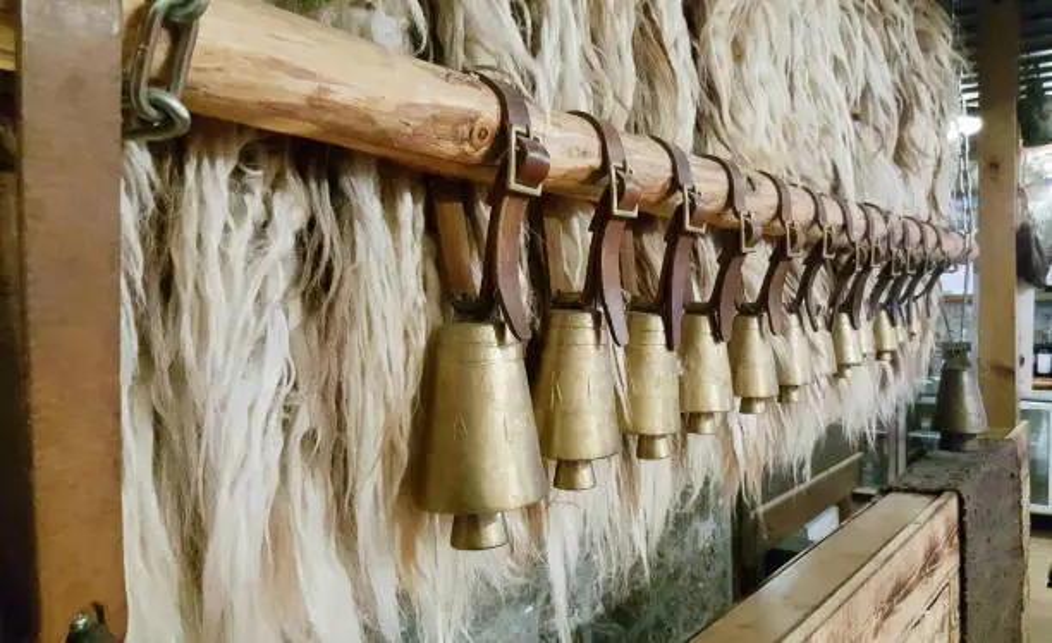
### Checking: how far is point (109, 61) from my camera right now?
The depth at point (109, 61) is 552 mm.

### Checking: how far is the leather hanging loop at (502, 219) from my camera right now?
The depth at the leather hanging loop at (502, 219) is 785 mm.

### Checking: how far is point (337, 305) from my camera right now?
The depth at point (337, 305) is 766 mm.

